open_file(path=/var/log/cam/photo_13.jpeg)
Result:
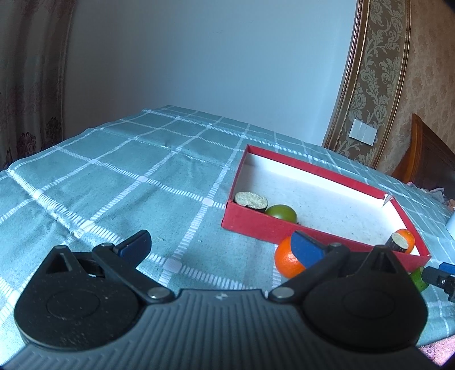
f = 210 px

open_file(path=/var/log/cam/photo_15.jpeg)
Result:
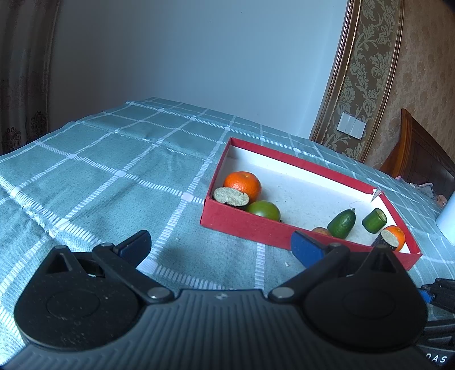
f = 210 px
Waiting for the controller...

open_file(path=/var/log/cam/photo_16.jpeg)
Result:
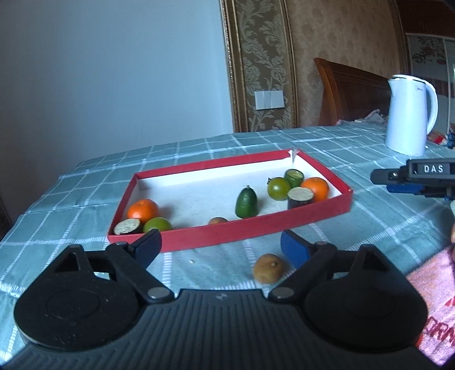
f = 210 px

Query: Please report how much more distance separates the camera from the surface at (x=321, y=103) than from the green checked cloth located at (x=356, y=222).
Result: 0.904 m
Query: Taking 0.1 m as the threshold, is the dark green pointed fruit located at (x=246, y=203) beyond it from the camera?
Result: yes
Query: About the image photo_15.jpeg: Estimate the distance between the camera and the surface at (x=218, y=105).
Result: 0.836 m
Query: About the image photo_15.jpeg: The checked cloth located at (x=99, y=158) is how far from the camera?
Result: 0.254 m
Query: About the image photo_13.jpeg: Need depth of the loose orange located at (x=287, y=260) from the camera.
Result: 0.161 m
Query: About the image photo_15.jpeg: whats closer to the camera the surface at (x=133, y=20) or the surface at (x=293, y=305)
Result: the surface at (x=293, y=305)
